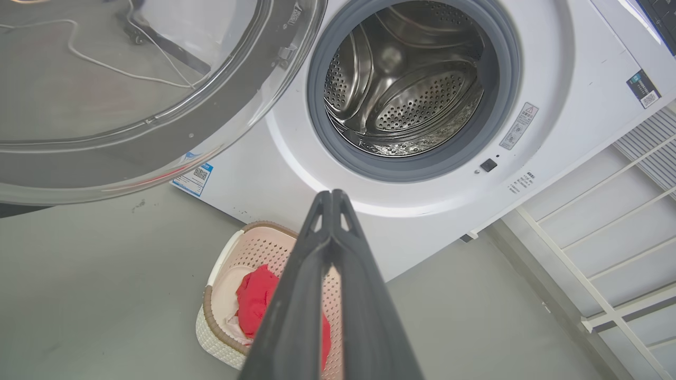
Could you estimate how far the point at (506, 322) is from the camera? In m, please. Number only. 1.115
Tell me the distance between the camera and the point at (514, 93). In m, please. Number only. 0.419
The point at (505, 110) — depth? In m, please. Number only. 0.436
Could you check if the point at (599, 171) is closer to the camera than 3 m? yep
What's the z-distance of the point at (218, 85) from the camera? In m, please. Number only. 0.301
